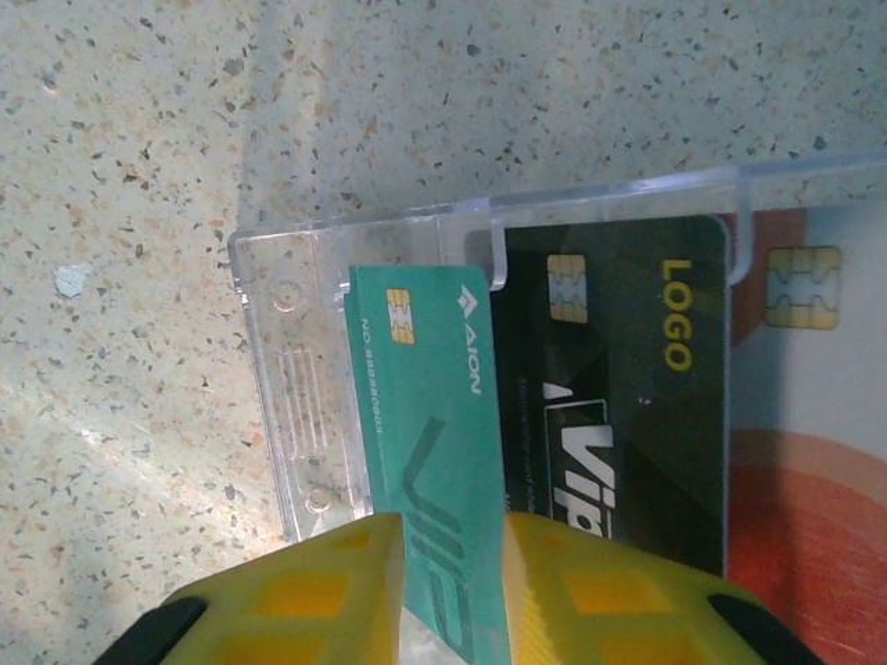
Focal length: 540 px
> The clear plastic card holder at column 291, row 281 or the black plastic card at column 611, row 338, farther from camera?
The clear plastic card holder.
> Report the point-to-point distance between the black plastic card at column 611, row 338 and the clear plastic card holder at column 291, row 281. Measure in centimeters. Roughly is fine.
10 centimetres.
